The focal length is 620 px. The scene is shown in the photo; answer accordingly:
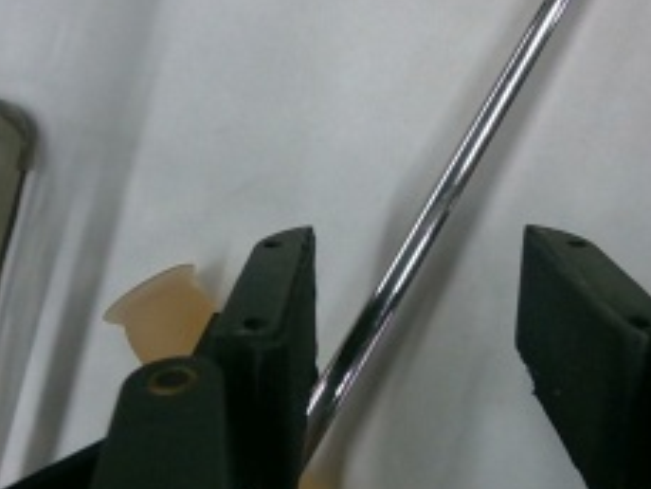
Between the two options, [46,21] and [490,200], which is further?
[46,21]

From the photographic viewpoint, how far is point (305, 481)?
13.0 centimetres

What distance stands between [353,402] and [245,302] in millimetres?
59

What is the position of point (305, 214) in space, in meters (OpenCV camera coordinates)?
(-0.004, -0.007, 0.135)

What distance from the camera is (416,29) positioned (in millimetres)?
130

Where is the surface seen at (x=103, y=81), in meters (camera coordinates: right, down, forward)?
(-0.052, -0.039, 0.148)

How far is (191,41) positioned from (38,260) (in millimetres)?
63

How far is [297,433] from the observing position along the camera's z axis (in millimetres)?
79

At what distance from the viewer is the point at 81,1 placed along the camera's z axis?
151 mm

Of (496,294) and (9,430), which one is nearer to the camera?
(496,294)

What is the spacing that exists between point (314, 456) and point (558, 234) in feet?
0.238

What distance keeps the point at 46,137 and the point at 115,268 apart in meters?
0.036

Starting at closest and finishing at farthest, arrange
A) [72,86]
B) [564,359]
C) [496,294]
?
[564,359]
[496,294]
[72,86]

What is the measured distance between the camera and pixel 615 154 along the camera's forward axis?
0.119 meters

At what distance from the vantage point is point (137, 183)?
145mm

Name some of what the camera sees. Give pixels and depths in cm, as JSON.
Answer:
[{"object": "metal chopstick", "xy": [450, 183], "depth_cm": 12.7}]

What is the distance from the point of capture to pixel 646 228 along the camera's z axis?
11.7 centimetres

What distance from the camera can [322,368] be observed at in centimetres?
13.3
